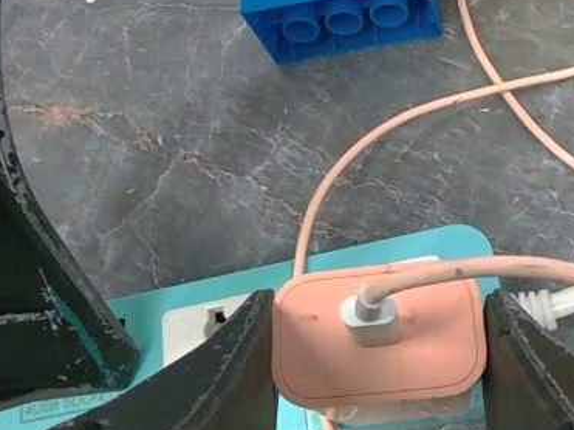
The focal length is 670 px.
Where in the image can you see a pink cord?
(539, 78)

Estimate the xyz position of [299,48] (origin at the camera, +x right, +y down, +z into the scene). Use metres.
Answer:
(0.006, -0.062, 0.252)

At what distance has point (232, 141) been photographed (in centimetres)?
25.3

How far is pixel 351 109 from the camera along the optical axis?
0.24 meters

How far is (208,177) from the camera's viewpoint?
0.25 meters

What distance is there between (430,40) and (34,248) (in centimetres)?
15.0

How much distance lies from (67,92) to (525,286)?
201mm

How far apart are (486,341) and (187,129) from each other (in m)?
0.17

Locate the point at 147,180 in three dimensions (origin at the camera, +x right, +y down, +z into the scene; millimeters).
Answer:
(-50, -13, 261)

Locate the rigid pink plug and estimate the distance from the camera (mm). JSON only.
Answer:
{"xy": [373, 359], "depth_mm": 128}

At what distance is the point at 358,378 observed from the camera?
5.01 inches

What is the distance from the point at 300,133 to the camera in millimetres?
243

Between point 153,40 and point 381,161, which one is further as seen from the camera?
point 153,40

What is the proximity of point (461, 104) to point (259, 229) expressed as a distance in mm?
82

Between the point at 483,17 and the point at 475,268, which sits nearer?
the point at 475,268

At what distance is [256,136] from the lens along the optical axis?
0.820 ft

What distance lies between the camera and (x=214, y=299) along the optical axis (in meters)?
0.20

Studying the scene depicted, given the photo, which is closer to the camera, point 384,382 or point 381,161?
point 384,382

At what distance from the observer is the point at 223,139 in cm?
25.5
